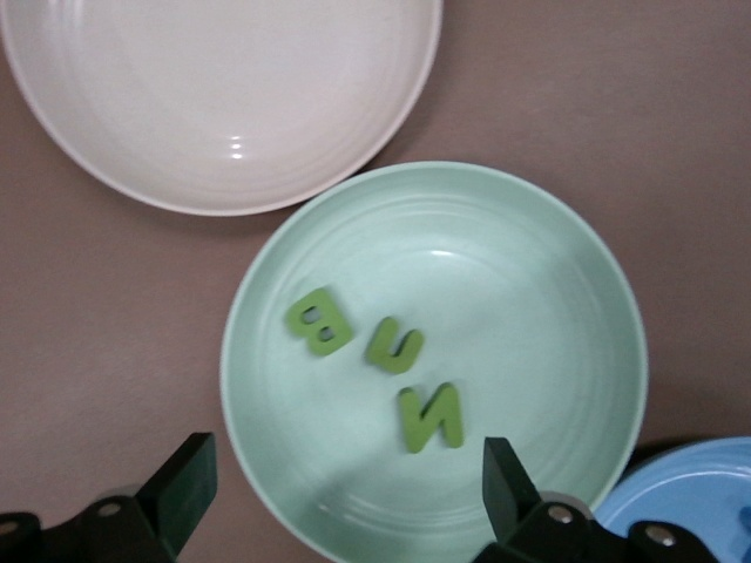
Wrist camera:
Operator: Suppose a hand presses on the camera-view left side of the green letter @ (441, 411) and shoves it sideways; will the green letter go away from the gripper or toward the gripper?
Robot: away from the gripper
Operator: If the left side of the image is trimmed away right up to the gripper, is the green letter removed?
Robot: no
